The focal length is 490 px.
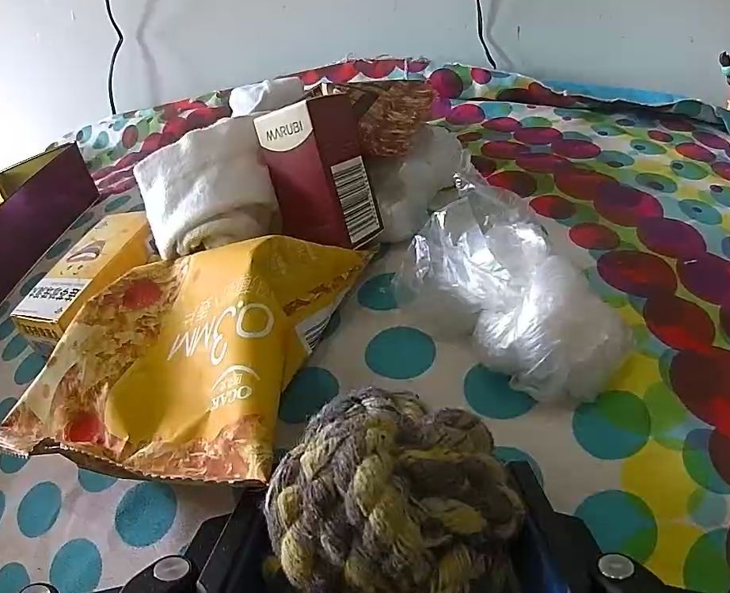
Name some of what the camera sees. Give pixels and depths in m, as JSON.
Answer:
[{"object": "yarn ball", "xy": [390, 513], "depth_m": 0.071}]

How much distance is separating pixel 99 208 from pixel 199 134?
220 mm

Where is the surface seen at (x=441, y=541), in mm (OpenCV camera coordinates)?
(12, 40, 73)

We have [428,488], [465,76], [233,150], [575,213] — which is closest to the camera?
[428,488]

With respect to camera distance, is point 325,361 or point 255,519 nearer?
point 255,519

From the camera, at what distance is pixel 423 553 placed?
0.070 metres

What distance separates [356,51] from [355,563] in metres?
0.430

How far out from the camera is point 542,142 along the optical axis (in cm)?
28.5

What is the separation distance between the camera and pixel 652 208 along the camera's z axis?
0.690 ft

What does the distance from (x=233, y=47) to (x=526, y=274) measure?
0.425 m

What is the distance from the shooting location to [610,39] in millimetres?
325

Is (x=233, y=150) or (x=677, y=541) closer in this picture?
(x=677, y=541)

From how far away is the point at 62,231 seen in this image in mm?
335

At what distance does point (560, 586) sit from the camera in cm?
6.4

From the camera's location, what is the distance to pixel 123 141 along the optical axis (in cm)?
44.7

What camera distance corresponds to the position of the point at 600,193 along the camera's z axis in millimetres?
227

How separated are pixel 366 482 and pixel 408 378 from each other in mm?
87

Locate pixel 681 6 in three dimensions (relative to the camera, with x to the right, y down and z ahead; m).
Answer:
(0.245, -0.243, 0.279)
